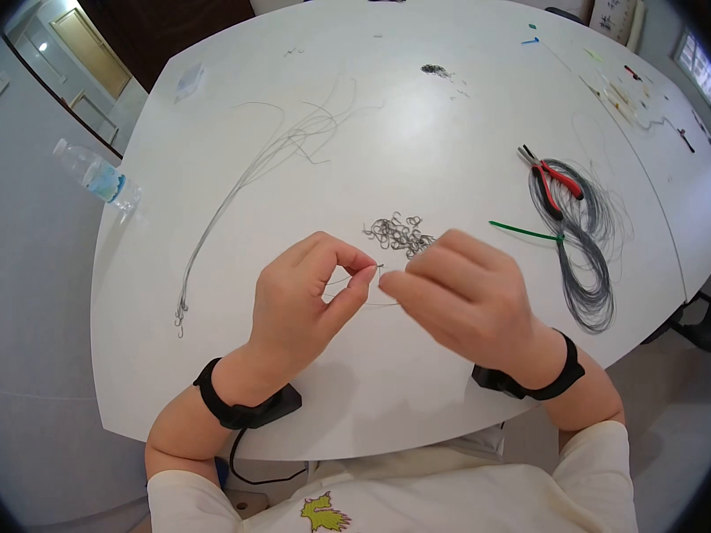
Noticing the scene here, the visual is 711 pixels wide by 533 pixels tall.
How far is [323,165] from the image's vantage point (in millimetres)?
346

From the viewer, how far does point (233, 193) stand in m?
0.35

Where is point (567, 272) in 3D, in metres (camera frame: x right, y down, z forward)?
(0.278, 0.007, 0.276)

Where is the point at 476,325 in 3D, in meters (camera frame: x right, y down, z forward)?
(0.065, 0.031, 0.134)

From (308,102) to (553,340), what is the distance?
462mm

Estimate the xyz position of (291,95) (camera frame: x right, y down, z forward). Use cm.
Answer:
(-10.9, -29.7, 39.7)

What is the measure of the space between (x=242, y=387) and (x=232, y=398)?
16 millimetres

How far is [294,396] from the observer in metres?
0.26

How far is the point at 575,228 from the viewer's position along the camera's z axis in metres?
0.29

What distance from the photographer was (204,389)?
0.20 metres

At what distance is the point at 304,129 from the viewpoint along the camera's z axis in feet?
1.21

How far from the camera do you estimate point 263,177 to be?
352mm

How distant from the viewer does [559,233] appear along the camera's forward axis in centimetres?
28.2

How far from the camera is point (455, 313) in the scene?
0.14 meters
